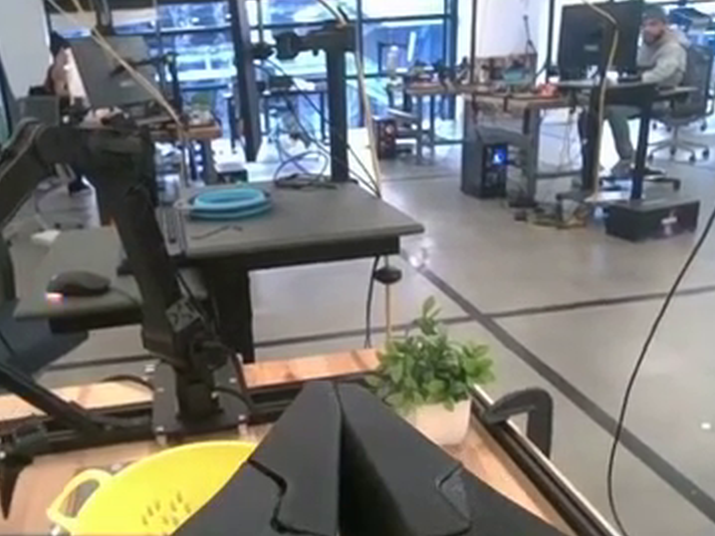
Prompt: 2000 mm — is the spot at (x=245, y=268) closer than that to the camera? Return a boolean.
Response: true

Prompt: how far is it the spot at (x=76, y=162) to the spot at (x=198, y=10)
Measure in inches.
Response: Around 202.9 in, point to point.

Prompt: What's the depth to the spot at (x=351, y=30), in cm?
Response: Estimated at 143.7 cm.

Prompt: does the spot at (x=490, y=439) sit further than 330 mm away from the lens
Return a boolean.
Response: true

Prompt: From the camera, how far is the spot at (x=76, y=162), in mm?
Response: Around 638 mm.

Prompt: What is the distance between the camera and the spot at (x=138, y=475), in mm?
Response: That's 402 mm.

